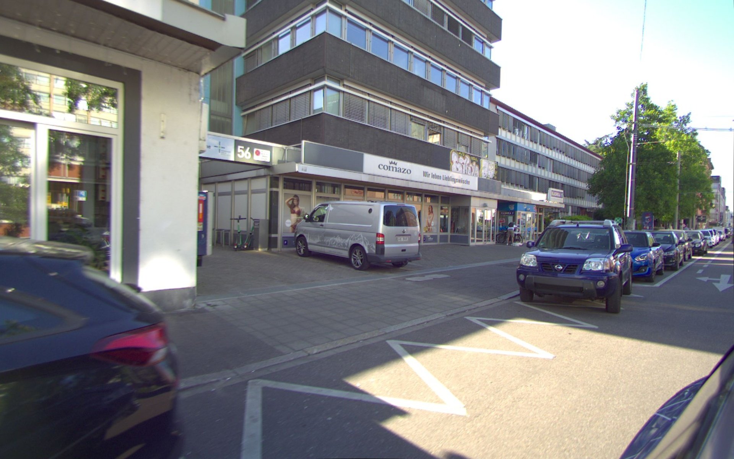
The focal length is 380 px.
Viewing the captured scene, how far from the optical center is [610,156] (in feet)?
122

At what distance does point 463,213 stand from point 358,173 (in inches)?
487

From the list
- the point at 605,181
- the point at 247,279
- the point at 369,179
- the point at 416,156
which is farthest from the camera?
the point at 605,181

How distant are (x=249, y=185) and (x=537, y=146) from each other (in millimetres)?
50448

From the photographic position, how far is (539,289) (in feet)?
23.9

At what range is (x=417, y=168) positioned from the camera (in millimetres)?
17813

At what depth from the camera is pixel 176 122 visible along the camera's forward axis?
5783mm

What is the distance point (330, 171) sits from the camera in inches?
544

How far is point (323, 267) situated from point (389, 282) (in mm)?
2387

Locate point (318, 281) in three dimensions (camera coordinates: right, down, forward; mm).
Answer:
(-1006, 1253, 8712)

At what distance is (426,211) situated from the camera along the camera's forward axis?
20.7 meters

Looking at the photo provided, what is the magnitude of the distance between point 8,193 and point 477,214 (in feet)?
64.7

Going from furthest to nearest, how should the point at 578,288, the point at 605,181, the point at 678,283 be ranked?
the point at 605,181 → the point at 678,283 → the point at 578,288

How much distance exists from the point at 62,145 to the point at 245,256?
5.36 m

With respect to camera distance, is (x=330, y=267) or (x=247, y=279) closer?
(x=247, y=279)

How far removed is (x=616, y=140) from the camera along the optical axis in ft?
120

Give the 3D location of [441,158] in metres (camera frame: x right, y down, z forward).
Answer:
(4.21, -3.39, 20.15)

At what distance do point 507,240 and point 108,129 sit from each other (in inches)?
992

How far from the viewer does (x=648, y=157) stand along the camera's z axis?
3745cm

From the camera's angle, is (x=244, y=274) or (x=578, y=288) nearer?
(x=578, y=288)

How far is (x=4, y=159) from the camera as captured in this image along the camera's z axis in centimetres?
817

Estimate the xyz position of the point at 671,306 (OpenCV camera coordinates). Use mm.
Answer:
(5956, 1505, 7294)

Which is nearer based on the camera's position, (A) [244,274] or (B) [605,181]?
(A) [244,274]
